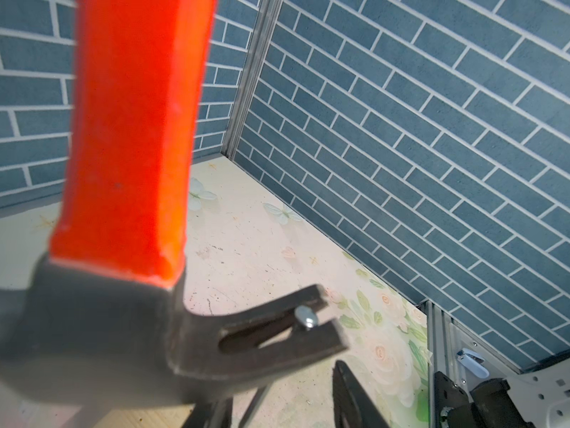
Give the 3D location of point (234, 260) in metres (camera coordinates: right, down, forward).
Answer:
(-0.098, 0.086, 0.458)

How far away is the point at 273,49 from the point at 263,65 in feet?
0.136

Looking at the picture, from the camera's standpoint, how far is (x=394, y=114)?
540 millimetres

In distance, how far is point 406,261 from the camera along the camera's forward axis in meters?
0.649

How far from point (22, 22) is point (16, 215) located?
230mm

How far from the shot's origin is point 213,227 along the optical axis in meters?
0.492

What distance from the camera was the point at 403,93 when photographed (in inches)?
20.46

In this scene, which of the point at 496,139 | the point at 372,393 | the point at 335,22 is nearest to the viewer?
the point at 372,393

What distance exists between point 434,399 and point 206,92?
2.507ft

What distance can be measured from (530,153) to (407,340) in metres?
0.418

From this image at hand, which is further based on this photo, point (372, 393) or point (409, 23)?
point (409, 23)

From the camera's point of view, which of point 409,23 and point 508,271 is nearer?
point 409,23

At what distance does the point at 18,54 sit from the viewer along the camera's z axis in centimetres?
29.5

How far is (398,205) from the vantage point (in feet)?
1.989

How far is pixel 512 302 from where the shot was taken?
56.6 centimetres

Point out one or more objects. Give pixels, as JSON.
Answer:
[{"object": "nail", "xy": [305, 318]}]

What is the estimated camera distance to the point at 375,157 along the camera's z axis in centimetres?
58.9

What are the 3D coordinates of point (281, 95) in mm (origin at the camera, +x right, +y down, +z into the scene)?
(-10, -285, 641)
